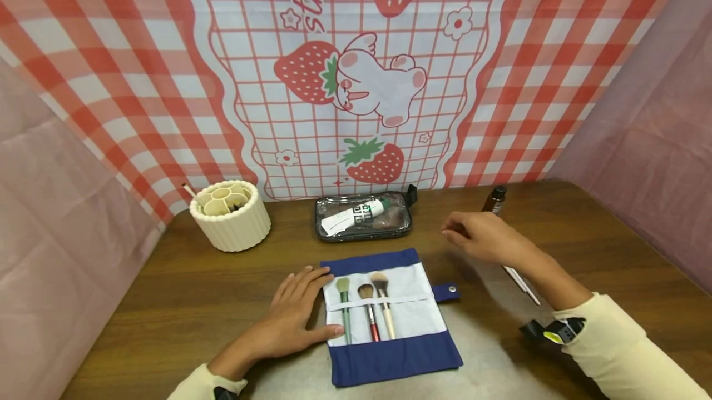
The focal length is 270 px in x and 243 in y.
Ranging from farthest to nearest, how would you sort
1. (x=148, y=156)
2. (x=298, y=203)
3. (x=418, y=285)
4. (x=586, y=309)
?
(x=298, y=203) → (x=148, y=156) → (x=418, y=285) → (x=586, y=309)

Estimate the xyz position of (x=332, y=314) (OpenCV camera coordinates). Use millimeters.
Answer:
(-38, 209, 439)

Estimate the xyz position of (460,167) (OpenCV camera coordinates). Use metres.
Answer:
(0.261, -0.088, 0.666)

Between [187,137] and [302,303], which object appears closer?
[302,303]

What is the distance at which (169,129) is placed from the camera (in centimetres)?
49.4

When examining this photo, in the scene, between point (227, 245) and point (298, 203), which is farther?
point (298, 203)

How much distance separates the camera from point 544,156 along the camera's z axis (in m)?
0.649

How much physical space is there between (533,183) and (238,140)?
72.3cm

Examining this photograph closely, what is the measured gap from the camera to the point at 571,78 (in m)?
0.517

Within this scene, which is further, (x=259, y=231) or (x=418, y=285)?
(x=259, y=231)

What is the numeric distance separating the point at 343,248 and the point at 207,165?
34.2 centimetres

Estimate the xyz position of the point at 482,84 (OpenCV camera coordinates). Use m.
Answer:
(0.235, -0.238, 0.496)

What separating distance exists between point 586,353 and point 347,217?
420mm

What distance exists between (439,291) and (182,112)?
563mm

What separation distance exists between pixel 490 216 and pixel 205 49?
19.62 inches

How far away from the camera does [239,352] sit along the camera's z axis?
1.097 feet

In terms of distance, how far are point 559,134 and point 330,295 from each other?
0.628m

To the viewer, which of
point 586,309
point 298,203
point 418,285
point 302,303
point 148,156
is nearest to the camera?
point 586,309

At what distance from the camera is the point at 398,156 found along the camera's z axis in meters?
0.586

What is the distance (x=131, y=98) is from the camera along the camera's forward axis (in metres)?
0.444

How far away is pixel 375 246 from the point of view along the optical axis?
0.542 metres

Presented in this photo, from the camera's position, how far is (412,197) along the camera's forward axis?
595mm

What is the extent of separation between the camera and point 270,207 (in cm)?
65.9
